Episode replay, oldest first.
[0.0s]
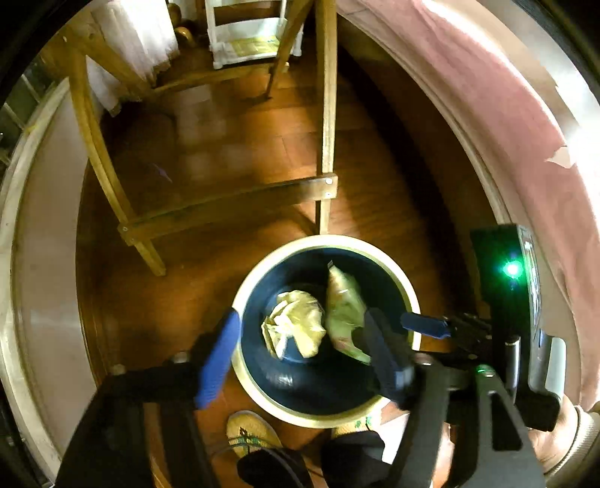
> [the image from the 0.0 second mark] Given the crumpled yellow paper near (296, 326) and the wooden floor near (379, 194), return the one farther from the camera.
wooden floor
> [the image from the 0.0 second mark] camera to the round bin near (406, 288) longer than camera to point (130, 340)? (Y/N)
N
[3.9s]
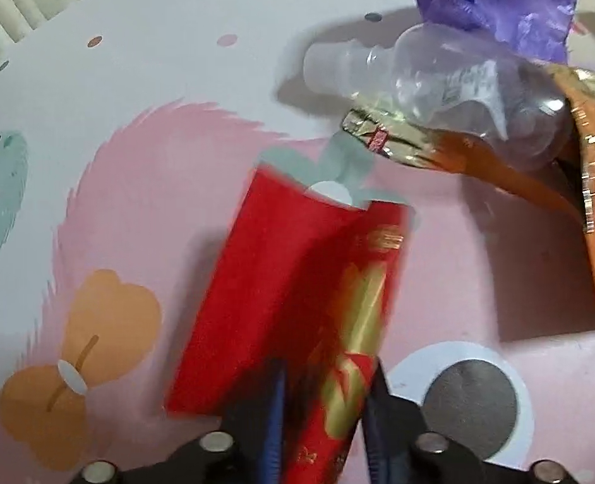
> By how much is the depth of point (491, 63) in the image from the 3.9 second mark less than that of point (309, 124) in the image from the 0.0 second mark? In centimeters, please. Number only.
46.9
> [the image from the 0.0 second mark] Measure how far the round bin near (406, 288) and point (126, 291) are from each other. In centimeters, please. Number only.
58.5
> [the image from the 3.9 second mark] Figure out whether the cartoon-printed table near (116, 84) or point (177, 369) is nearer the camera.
point (177, 369)
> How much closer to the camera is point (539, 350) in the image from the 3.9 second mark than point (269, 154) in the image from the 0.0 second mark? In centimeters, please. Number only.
45.0
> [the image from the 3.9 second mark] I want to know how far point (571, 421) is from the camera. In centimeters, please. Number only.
11.6
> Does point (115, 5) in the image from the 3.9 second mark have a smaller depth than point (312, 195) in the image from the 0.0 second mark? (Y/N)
Y
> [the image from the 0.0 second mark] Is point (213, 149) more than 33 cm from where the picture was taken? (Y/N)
Y
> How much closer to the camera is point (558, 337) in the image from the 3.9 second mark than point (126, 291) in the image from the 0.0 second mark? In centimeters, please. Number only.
31.3
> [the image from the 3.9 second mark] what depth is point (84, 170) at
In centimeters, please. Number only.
18.3
